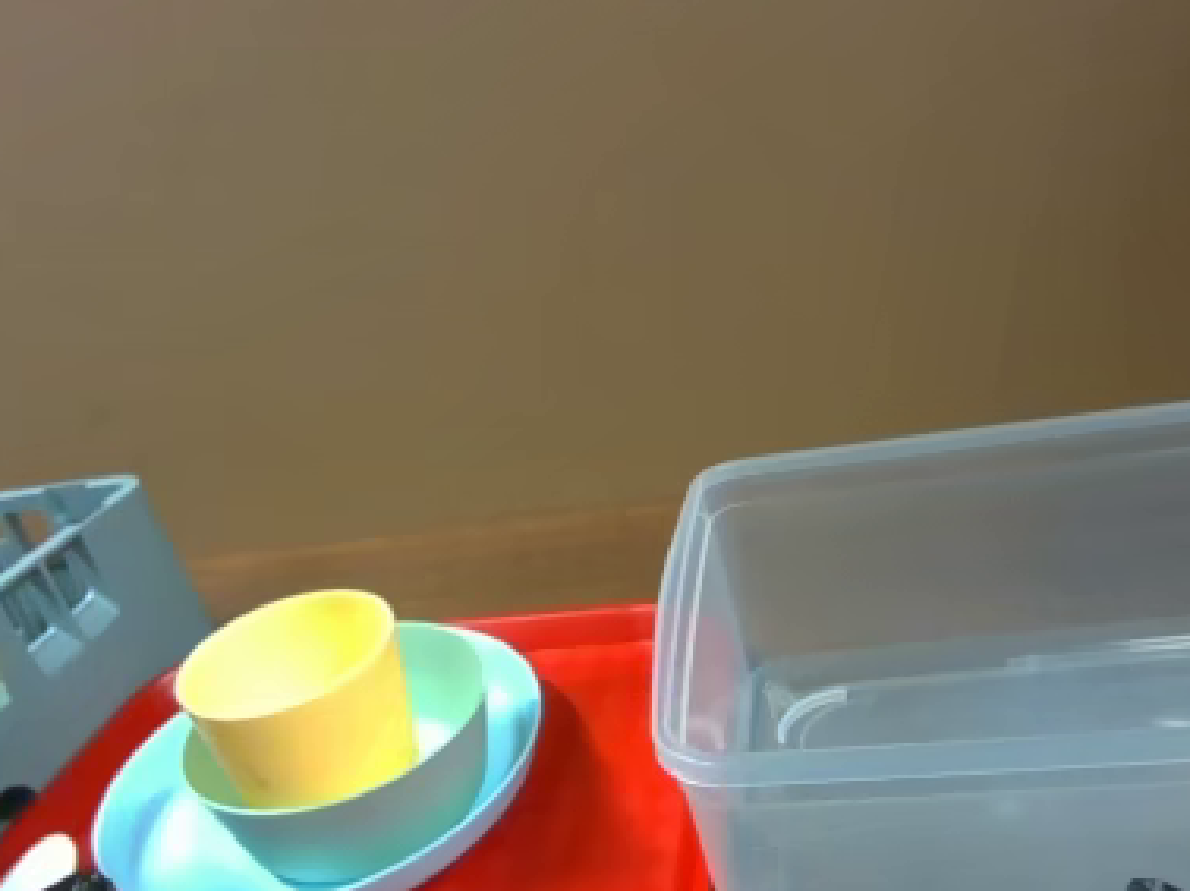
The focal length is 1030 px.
If the pale blue plate at pixel (174, 864) must leave the photo by the nearest side, which way does it travel, left or right?
a: right b: left

b: left

Would a gripper entering from the right border of the photo reach the pale blue plate at pixel (174, 864) sooner than one entering from the left border?
a: no b: yes

a: no

